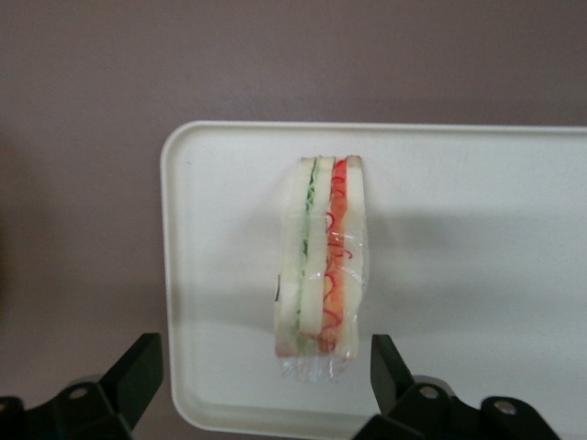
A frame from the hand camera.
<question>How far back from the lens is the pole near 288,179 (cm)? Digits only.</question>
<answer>Can't see any pole.</answer>
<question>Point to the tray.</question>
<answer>458,183</answer>
